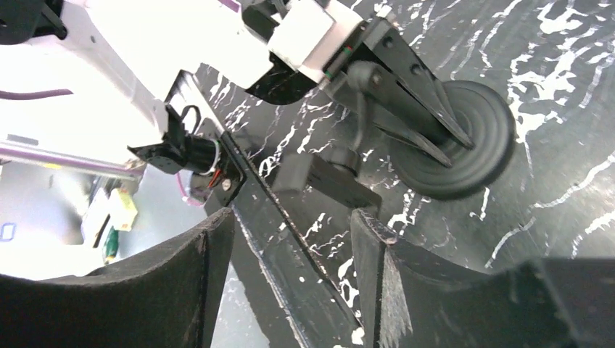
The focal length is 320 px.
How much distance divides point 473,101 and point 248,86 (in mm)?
225

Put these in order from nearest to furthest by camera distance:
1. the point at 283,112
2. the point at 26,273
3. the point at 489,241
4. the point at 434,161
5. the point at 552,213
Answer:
the point at 552,213 → the point at 489,241 → the point at 434,161 → the point at 283,112 → the point at 26,273

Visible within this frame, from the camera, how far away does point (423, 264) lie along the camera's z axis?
8.0 centimetres

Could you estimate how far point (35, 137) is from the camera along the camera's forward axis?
0.67m

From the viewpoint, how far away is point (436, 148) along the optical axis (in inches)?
10.44

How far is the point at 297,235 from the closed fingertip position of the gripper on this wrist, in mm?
263

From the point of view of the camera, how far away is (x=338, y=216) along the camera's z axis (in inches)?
14.38

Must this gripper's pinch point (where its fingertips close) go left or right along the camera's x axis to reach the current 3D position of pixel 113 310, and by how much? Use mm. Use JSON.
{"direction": "left", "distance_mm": 25}

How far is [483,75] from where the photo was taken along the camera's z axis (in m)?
0.28

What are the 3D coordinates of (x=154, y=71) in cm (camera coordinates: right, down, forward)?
(-35.1, -24.1, 71.2)

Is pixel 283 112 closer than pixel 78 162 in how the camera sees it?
Yes

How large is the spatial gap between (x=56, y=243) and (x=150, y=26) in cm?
87.0

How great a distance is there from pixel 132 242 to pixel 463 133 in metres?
0.78

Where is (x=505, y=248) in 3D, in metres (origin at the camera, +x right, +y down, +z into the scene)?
(0.159, 0.057, 0.250)

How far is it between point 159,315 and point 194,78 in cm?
71.2

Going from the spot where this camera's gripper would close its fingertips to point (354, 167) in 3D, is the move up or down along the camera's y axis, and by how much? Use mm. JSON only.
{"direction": "up", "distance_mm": 24}

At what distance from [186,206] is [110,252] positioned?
14.36 inches

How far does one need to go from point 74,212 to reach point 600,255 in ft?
3.76

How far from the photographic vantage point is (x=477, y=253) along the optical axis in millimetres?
263

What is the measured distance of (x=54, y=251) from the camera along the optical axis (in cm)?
84.5

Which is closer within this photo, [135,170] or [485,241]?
[485,241]

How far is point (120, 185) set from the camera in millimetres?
843

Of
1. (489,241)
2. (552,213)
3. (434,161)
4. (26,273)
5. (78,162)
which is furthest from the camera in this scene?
(26,273)

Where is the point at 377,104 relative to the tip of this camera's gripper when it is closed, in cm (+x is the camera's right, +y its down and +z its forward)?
(5.4, -6.5, 5.8)

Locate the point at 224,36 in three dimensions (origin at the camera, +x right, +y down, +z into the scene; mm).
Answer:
(-77, -130, 289)

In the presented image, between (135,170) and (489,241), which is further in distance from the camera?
(135,170)

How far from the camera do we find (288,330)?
38.1 cm
